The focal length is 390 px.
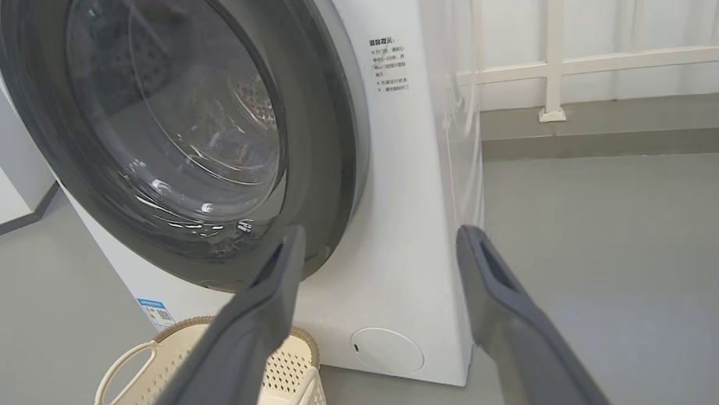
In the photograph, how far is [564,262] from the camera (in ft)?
2.385

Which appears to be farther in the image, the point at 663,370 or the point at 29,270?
the point at 29,270

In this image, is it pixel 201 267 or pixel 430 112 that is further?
pixel 201 267

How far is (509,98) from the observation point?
112.5 cm

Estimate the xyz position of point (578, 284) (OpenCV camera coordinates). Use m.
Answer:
(0.386, 0.144, 0.670)

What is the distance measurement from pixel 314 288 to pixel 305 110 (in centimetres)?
27.1

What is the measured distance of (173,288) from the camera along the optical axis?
62.6 cm

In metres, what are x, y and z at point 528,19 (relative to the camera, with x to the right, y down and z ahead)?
(0.455, -0.490, 0.972)

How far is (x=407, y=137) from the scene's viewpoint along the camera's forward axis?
13.89 inches

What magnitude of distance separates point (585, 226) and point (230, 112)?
74.3cm

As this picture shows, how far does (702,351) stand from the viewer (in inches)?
20.14

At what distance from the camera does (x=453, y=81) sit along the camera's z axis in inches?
16.42

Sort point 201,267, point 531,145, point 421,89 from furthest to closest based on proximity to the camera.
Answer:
point 531,145 → point 201,267 → point 421,89

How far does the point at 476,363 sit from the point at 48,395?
2.478 ft

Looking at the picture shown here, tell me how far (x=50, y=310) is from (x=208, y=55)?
0.854 metres

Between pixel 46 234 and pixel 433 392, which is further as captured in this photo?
pixel 46 234

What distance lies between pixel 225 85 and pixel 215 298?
32.9cm

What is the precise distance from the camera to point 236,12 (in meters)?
0.296

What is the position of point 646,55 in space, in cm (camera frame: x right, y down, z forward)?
(74.9, -38.2, 93.3)

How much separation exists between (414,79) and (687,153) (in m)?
1.035

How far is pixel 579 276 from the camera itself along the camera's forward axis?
68.6cm

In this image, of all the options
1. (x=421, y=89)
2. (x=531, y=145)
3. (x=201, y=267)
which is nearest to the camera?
(x=421, y=89)

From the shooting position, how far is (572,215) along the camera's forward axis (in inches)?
33.31
